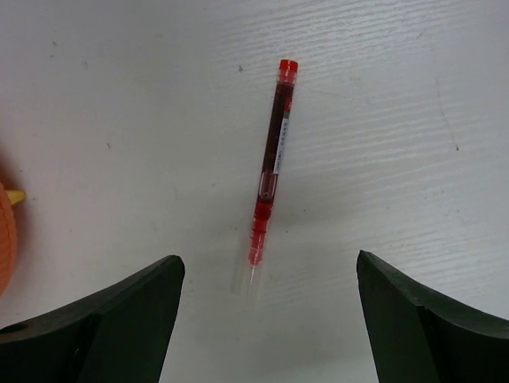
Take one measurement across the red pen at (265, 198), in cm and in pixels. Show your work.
Real span: about 13.5 cm
Opposite edges: (249, 293), (289, 60)
Span in pixels = sqrt((289 - 249)^2 + (293 - 60)^2) = 236 px
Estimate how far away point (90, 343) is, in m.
0.078
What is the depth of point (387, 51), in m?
0.179
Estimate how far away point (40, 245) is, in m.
0.217
